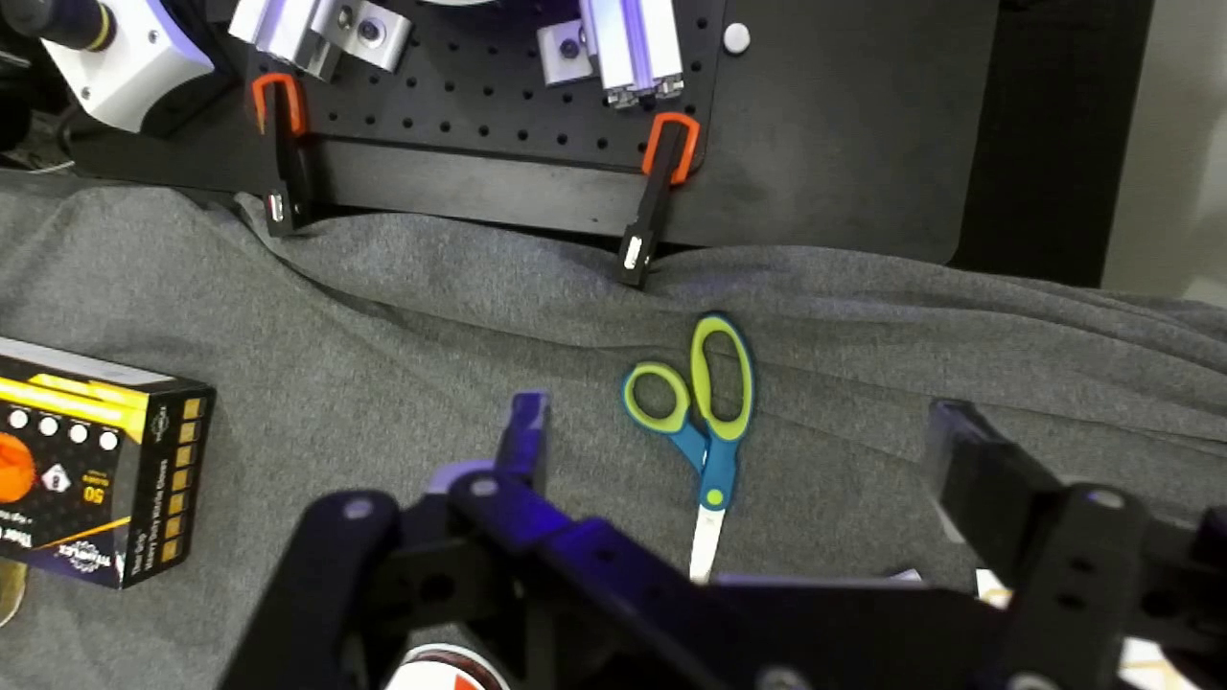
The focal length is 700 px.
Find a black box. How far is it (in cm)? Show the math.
Position in the image: (104, 423)
Opposite edges: (72, 576), (108, 362)
Apparent size = √((108 − 72)² + (576 − 362)²) = 217 px
True size ≈ 13.9 cm
Depth = focal length × true size ÷ apparent size = 700 × 13.9 ÷ 217 = 44.8 cm
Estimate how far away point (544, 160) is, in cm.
45.5
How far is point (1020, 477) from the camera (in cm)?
12.6
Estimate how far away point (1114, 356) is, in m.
0.407
